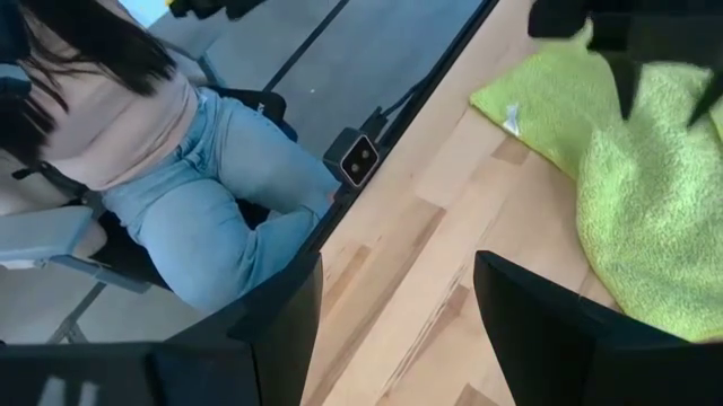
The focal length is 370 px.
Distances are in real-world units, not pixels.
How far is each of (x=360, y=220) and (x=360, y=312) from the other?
0.311 ft

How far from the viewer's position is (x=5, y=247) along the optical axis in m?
0.625

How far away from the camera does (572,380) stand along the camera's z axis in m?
0.064

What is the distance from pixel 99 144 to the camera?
612 millimetres

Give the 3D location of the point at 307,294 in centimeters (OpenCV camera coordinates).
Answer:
(-1.4, 2.1, 8.7)

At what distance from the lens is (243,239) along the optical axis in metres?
0.678

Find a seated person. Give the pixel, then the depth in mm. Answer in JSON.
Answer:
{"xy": [170, 169], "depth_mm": 699}

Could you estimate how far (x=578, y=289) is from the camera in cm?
27.8

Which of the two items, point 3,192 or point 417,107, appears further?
point 3,192

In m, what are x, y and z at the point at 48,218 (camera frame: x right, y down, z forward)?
(-0.576, 0.025, 0.659)

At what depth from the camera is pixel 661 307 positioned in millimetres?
254

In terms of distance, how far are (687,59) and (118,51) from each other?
720 mm

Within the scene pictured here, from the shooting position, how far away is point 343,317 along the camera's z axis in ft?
1.096

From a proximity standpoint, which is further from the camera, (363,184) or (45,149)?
(45,149)

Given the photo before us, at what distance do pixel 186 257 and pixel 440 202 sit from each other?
489 millimetres

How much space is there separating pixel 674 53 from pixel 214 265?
64.6cm

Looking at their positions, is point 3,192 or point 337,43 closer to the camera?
point 3,192

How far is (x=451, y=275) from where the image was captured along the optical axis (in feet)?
1.042
